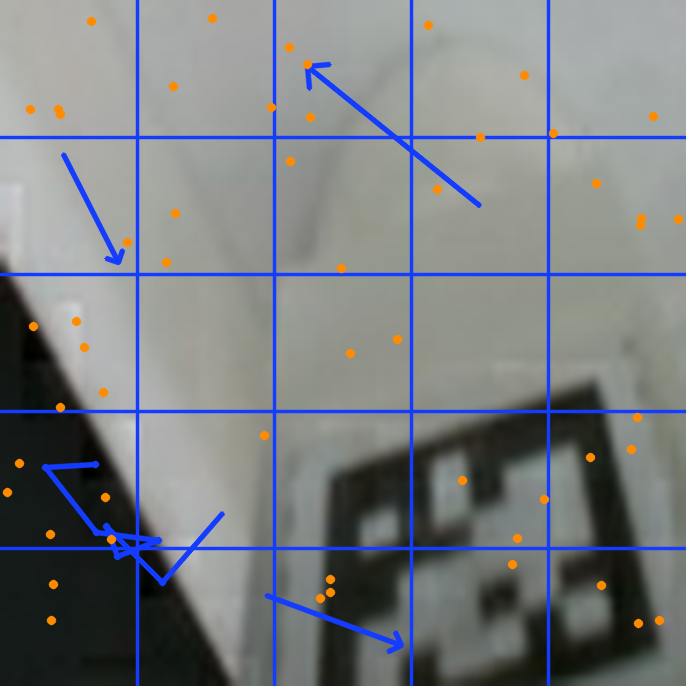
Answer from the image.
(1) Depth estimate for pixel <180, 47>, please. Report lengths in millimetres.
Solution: 134 millimeters, roughly.
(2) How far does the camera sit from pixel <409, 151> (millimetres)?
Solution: Close to 132 millimeters.
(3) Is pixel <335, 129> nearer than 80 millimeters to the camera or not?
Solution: No
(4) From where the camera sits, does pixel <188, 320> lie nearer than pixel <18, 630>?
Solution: Yes
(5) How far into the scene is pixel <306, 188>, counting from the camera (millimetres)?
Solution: The depth is 136 millimeters.
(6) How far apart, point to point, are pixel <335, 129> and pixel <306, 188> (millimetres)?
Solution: They're about 5 millimeters apart.
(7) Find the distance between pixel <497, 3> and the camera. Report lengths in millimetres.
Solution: 130 millimeters, roughly.
